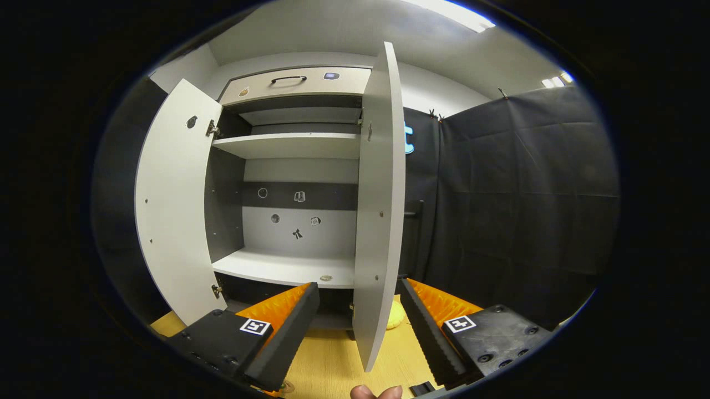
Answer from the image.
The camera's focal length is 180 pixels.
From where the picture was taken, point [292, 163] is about 0.704 m away.
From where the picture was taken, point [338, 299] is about 0.592 m away.
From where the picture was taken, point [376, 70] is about 0.255 m away.
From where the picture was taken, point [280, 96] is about 0.408 m away.
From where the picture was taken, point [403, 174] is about 0.186 m away.
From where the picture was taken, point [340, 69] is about 0.420 m away.
